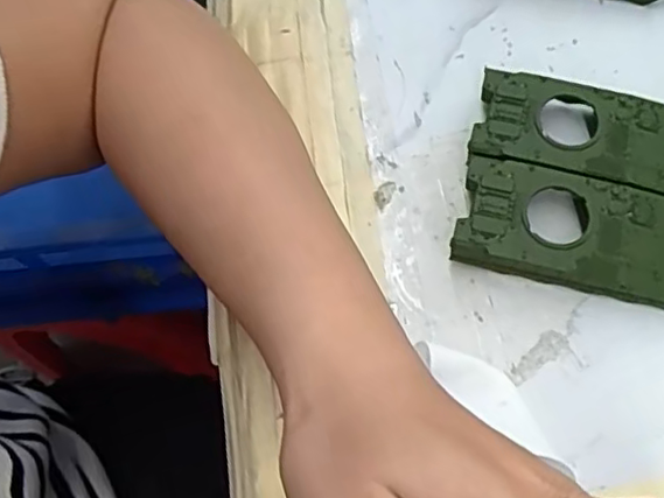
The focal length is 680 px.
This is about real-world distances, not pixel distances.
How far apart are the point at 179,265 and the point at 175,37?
0.224 meters

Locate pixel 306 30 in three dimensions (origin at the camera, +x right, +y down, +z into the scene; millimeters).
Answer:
(-13, -110, 343)

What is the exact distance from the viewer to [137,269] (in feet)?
1.571

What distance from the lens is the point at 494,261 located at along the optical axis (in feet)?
0.903

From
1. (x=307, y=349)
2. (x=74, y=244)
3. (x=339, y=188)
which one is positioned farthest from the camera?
(x=74, y=244)

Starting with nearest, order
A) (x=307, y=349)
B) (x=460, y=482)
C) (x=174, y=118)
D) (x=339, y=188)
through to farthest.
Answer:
(x=460, y=482) < (x=307, y=349) < (x=174, y=118) < (x=339, y=188)

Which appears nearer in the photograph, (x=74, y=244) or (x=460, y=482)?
(x=460, y=482)

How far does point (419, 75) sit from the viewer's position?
335mm

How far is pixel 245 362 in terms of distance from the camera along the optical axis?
28.7 centimetres

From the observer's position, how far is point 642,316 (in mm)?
275

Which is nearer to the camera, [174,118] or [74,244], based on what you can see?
[174,118]

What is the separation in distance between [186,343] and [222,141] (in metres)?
0.476

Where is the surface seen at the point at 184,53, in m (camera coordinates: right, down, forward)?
(-0.059, -0.079, 0.278)

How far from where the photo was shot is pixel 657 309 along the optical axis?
274mm

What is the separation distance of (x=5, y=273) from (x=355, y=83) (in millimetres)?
293

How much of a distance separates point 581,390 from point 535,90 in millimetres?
132

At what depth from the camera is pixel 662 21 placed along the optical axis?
0.329m

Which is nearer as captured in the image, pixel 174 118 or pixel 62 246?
pixel 174 118

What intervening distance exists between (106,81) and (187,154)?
0.053 meters

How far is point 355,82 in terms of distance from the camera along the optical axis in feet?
1.101

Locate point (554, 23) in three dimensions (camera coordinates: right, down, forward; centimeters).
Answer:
(11.3, -11.4, 33.4)

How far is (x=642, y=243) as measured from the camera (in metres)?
0.272

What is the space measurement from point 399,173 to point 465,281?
0.199ft
